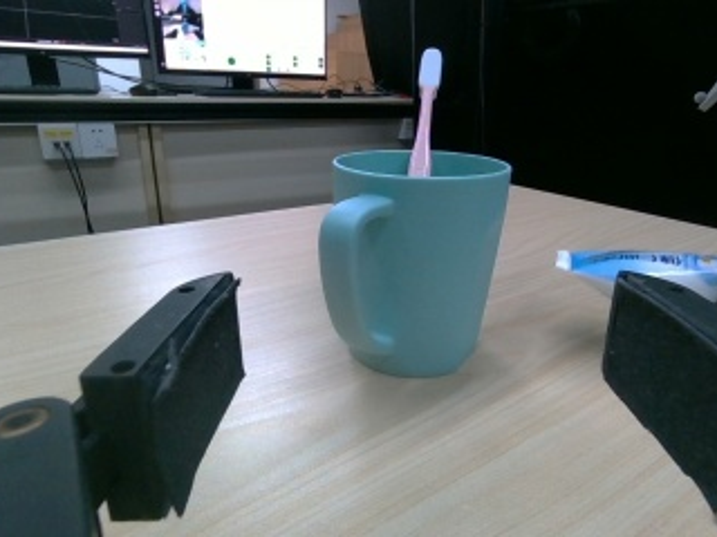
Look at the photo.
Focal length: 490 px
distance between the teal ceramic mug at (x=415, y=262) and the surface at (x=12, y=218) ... 134.6 cm
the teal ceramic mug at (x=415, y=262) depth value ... 21.0 cm
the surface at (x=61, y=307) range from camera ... 31.1 cm
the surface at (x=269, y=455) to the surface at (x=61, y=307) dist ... 20.0 cm
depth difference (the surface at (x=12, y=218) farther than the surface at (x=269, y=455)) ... 103.2 cm
